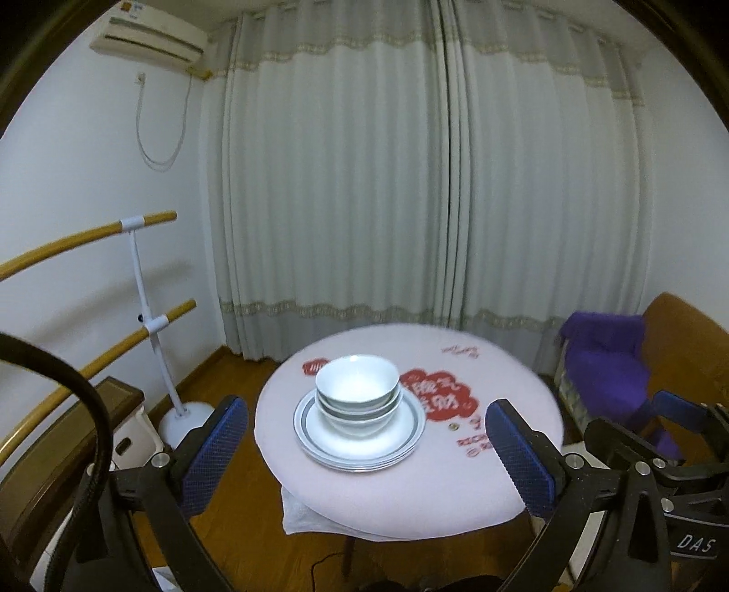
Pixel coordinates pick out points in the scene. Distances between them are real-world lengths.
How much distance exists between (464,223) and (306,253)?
0.868 meters

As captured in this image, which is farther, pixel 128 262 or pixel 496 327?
pixel 496 327

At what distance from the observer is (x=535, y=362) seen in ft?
5.102

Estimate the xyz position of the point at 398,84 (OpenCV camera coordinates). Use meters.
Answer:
(0.201, -1.199, 1.118)

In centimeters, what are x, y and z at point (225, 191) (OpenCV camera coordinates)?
(-83.0, -77.2, 152.1)

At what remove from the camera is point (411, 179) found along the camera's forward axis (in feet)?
4.283

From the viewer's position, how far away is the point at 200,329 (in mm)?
1817

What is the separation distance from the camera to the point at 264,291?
5.712ft

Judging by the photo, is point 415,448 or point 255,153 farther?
point 255,153

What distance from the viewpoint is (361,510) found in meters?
0.327

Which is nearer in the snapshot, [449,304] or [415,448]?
[415,448]

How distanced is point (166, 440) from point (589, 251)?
8.380 feet

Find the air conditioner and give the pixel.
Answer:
(146, 38)

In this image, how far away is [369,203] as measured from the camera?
140.5cm

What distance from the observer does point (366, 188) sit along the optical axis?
1378 mm

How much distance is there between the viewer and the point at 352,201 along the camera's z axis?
142.0cm

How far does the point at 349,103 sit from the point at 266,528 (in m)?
2.057

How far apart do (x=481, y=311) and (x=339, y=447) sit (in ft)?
4.279
